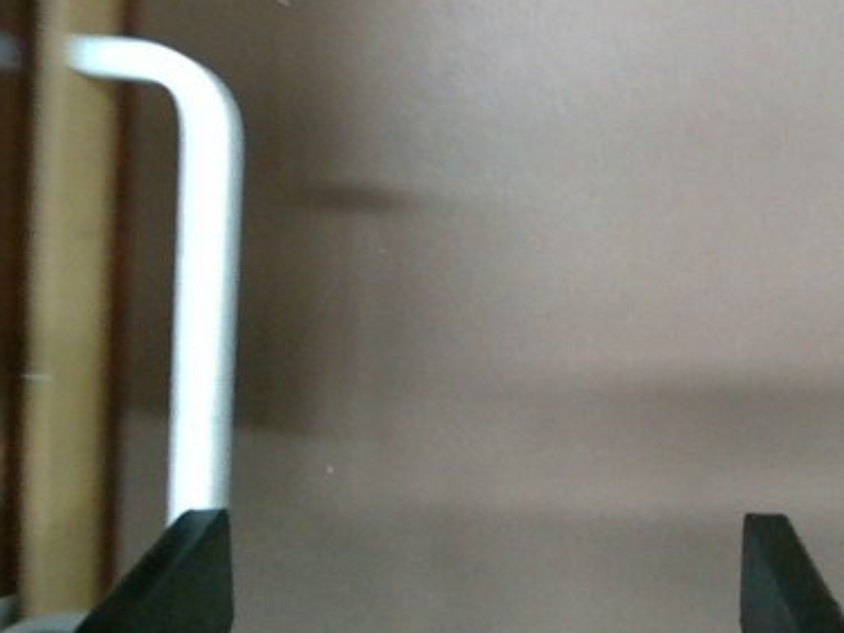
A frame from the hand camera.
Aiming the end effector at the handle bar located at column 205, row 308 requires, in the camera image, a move up.
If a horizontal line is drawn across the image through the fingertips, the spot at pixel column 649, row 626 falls below it.
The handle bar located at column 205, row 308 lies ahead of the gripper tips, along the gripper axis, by 1.1 in.
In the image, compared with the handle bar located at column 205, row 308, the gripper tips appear lower.
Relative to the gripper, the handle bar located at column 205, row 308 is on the left.
